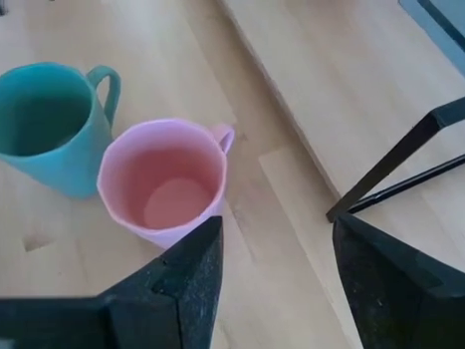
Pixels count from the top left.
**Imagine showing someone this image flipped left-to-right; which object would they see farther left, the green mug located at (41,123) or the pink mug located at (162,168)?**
the pink mug

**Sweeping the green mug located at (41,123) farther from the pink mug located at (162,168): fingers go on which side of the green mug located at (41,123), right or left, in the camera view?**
right

